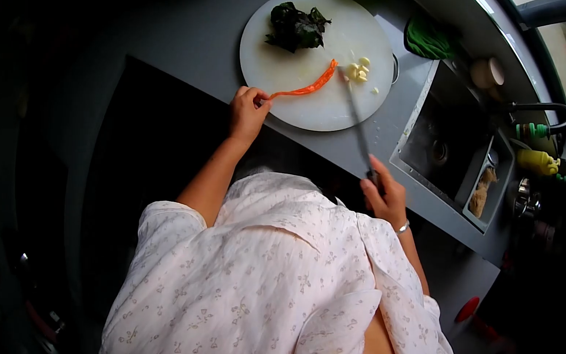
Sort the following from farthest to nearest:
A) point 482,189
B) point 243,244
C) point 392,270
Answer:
point 482,189
point 392,270
point 243,244

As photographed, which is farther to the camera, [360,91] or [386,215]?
[360,91]

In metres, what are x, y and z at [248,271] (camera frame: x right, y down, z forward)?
(-0.029, 0.076, 0.170)

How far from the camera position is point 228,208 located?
0.388m

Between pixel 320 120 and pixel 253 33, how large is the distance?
259mm

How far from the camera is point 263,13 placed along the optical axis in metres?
0.429

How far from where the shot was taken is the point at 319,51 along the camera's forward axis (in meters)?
0.444

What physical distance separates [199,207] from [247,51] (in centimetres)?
34.8

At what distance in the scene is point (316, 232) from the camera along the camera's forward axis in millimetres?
219

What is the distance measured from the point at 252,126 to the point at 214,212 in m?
0.170

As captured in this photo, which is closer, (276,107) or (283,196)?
(283,196)

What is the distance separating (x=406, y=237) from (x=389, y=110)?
32.3 centimetres

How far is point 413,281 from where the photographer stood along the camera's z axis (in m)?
0.221

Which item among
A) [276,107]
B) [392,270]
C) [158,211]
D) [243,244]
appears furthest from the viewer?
[276,107]

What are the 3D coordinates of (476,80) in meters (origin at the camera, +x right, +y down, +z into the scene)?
(0.643, -0.319, 0.483)

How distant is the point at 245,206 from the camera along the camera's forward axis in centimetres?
36.3

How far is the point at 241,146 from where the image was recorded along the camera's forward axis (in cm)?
40.0

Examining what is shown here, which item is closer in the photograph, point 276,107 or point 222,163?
point 222,163

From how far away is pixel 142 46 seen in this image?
444 millimetres

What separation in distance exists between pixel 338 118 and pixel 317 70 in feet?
0.392

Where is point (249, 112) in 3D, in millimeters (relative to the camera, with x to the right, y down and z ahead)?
(-64, -121, 408)

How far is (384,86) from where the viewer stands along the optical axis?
47.9cm

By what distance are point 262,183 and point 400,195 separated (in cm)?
28.2
